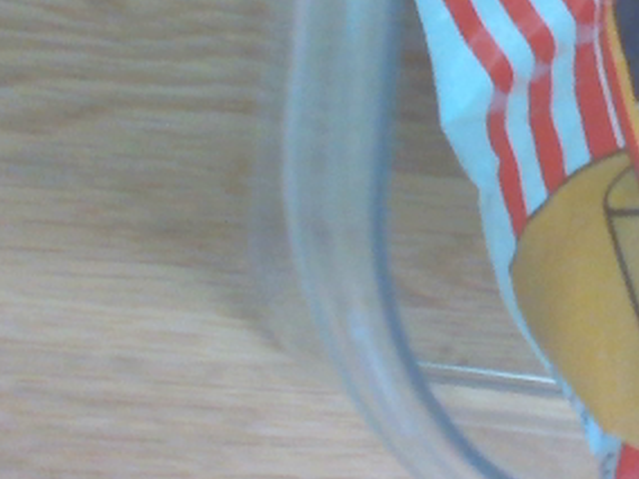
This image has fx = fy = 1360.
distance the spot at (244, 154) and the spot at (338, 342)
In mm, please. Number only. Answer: 38
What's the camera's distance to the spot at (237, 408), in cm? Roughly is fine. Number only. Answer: 24
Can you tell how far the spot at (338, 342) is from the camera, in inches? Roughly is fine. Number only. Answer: 10
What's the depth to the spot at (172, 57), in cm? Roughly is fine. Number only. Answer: 23
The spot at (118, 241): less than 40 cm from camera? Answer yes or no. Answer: Yes
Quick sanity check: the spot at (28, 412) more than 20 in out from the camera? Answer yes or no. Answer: No
